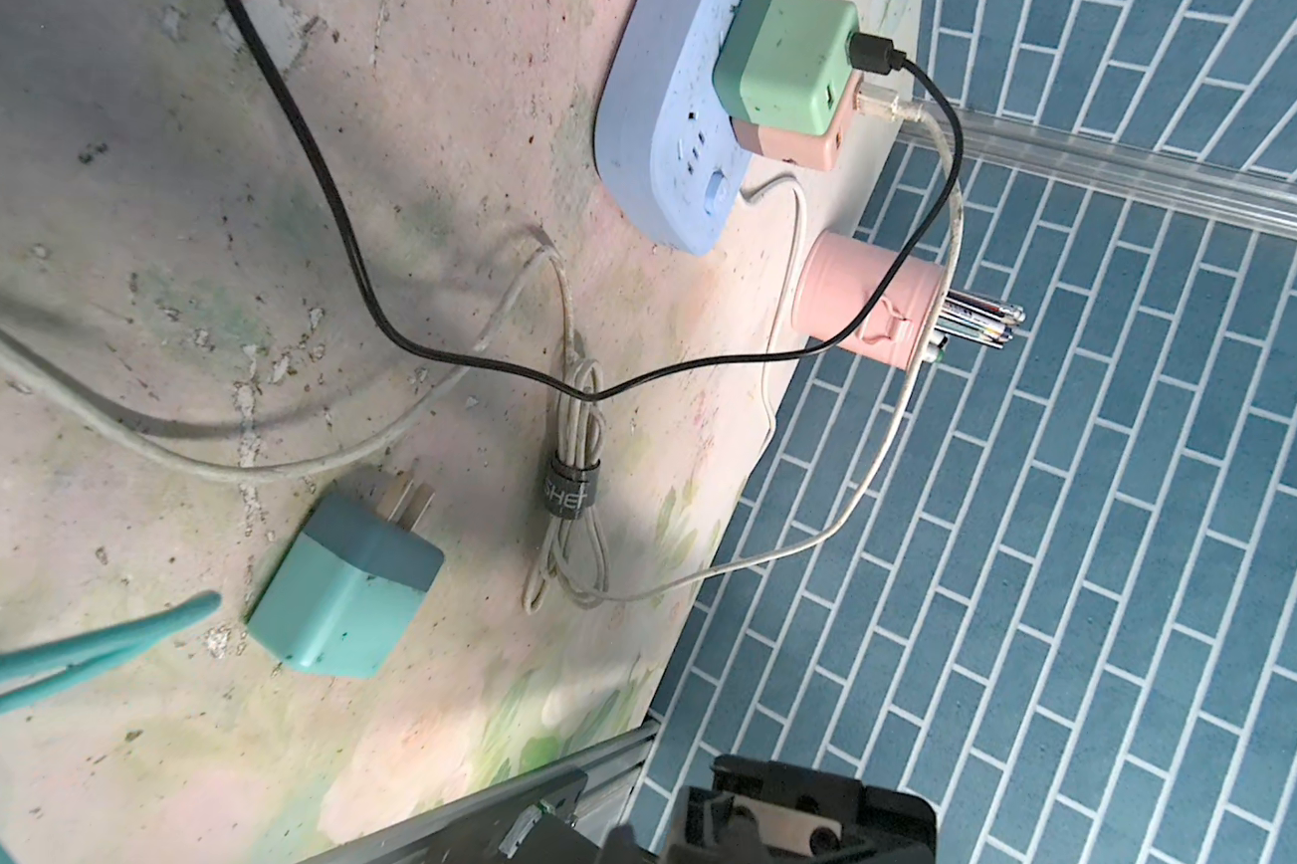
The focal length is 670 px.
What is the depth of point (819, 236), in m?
0.591
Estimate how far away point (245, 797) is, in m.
0.226
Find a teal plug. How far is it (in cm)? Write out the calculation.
Pixel: (354, 578)
Endpoints: (300, 670), (409, 484)
Span in the image = √((409 − 300)² + (670 − 484)²) = 216 px
Actual span ≈ 6.7 cm
Distance = focal length × actual span ÷ span in the image = 670 × 6.7 ÷ 216 = 20.8 cm
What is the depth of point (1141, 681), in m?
0.618
